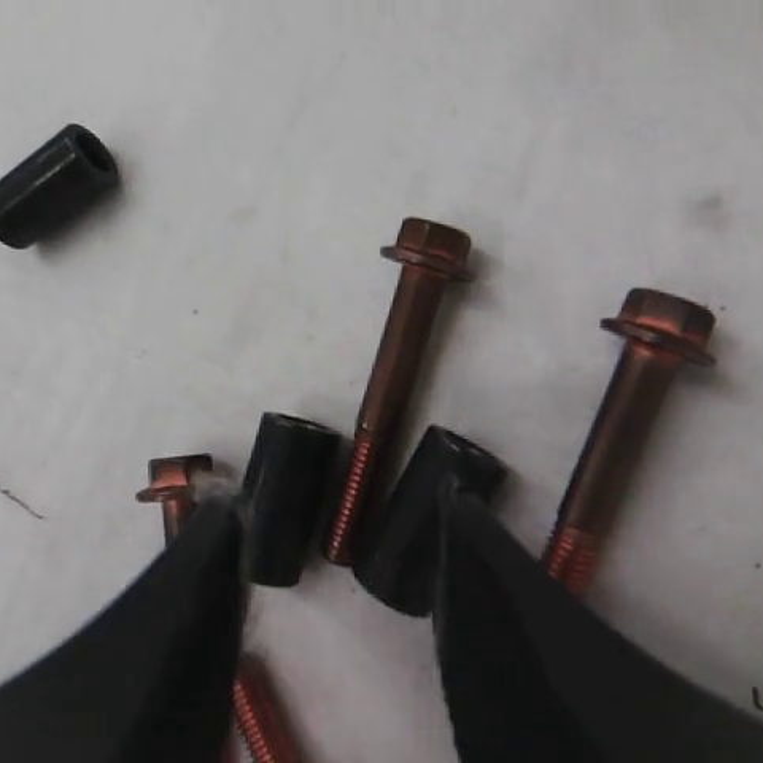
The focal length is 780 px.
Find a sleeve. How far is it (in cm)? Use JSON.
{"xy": [290, 498], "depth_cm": 16.2}
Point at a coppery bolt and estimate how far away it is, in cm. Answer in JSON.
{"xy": [396, 390], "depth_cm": 16.3}
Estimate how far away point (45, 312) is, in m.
0.22
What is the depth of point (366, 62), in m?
0.19
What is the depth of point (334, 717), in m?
0.17
